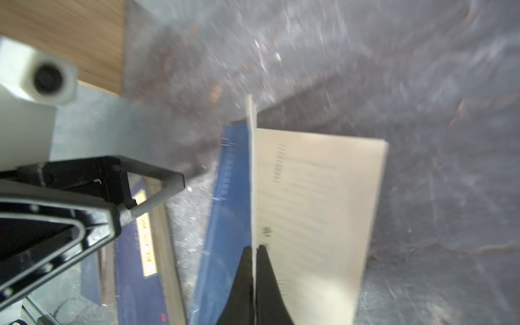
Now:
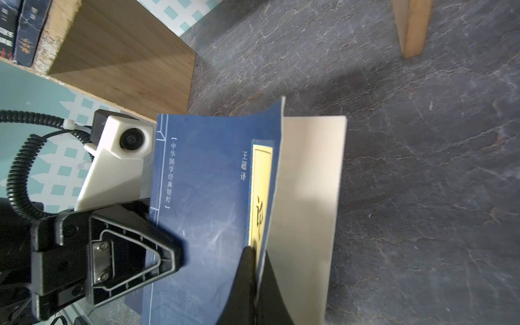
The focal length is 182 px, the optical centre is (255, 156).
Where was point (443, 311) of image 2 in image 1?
[404, 233]
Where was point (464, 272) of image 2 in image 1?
[427, 184]
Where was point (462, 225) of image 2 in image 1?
[427, 129]
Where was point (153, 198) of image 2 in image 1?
moved
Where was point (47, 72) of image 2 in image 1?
out of view
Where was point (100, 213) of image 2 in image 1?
moved
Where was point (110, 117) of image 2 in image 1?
moved
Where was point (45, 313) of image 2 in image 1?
moved
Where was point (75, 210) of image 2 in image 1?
moved
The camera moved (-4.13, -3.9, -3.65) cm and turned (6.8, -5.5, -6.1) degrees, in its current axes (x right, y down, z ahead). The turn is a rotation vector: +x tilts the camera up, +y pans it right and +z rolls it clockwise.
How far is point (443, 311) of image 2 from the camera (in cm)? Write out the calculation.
Match in image 1: (404, 233)
Lens distortion: small, but non-square pixels can throw off triangulation
Estimated depth ≈ 12.9 cm
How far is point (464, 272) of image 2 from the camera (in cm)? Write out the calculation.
Match in image 1: (427, 184)
Lens distortion: small, but non-square pixels can throw off triangulation
Estimated depth ≈ 12.8 cm
